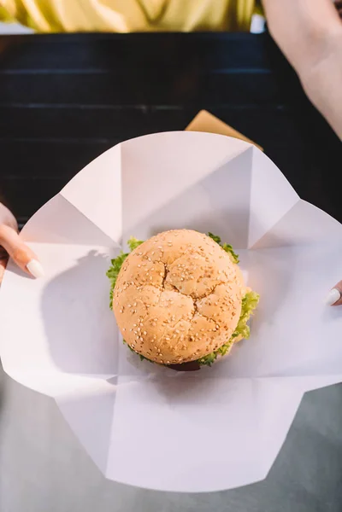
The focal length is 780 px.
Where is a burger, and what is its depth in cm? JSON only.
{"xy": [180, 298], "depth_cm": 57.8}
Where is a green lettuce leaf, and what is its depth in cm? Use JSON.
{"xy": [238, 329], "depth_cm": 60.9}
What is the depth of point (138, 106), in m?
0.72
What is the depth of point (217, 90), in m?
0.72
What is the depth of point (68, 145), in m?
0.71
